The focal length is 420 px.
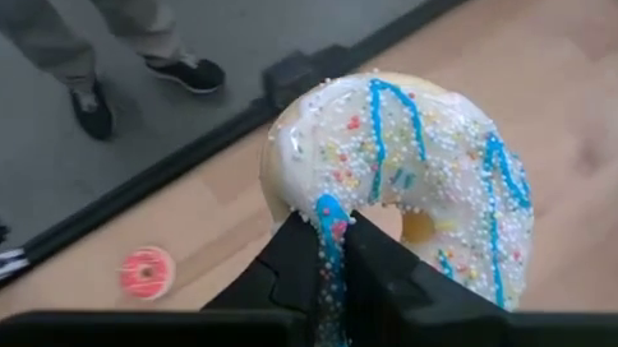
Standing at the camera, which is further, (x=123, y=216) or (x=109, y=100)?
(x=109, y=100)

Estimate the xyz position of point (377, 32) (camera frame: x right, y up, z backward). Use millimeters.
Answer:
(77, 161, -472)

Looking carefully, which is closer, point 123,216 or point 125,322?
point 125,322

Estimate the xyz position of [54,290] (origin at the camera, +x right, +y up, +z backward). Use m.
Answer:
(-0.242, -0.111, -0.375)

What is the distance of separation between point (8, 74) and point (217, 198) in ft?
3.908

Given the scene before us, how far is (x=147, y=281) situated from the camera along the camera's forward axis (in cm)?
37.0

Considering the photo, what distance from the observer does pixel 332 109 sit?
4.02 inches

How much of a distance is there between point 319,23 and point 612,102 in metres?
0.998

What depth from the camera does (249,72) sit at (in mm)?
1275

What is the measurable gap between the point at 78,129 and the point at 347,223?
1.293 m

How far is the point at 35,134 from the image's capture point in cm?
115.4

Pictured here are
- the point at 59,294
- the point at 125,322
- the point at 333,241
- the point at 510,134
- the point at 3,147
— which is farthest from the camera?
the point at 3,147

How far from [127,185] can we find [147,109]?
0.887m

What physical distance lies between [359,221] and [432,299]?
3.4 cm

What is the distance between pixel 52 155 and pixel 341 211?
1.298 m

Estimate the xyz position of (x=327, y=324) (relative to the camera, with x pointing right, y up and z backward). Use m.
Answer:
(0.004, -0.032, -0.089)

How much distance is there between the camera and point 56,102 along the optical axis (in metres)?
1.184

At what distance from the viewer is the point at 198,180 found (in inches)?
16.36

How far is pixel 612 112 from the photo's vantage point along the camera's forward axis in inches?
18.78

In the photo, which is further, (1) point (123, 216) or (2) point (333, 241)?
(1) point (123, 216)

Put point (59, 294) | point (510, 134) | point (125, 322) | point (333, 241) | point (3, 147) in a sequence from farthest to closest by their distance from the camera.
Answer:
point (3, 147), point (510, 134), point (59, 294), point (333, 241), point (125, 322)

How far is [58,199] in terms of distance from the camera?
1.121 m

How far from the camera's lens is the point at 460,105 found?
110 millimetres
